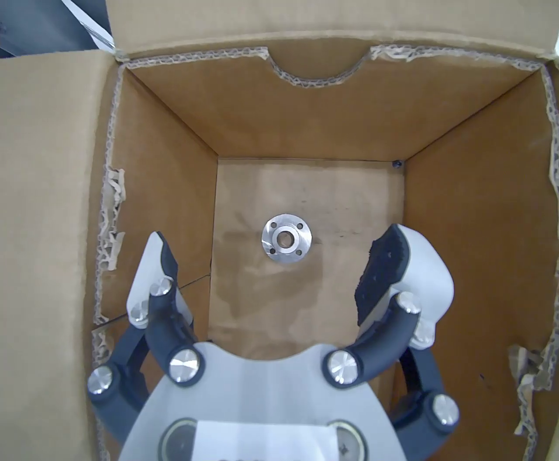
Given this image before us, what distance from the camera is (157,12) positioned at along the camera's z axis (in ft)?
0.314

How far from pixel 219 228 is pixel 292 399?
0.220 m

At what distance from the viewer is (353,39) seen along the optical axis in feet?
0.306

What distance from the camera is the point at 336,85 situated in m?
0.119

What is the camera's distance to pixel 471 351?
123 mm

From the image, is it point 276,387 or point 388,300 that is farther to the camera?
point 388,300

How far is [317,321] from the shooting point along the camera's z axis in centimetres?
23.5

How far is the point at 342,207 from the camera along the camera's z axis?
0.766 ft

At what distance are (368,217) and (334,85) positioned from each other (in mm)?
151

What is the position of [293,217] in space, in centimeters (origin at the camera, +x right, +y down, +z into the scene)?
(2.8, -0.8, 23.5)

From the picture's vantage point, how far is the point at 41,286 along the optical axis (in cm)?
9.5

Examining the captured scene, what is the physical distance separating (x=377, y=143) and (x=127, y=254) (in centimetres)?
21.7

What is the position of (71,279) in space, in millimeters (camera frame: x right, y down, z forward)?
(-95, 26, 99)

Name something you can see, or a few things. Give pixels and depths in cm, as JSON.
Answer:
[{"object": "box walls", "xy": [481, 218], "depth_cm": 12.4}]

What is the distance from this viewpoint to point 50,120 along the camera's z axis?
0.336 feet

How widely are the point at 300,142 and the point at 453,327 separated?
0.642 feet

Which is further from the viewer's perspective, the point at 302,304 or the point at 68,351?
the point at 302,304

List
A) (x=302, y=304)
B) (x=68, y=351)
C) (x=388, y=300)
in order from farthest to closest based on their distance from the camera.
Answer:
1. (x=302, y=304)
2. (x=68, y=351)
3. (x=388, y=300)
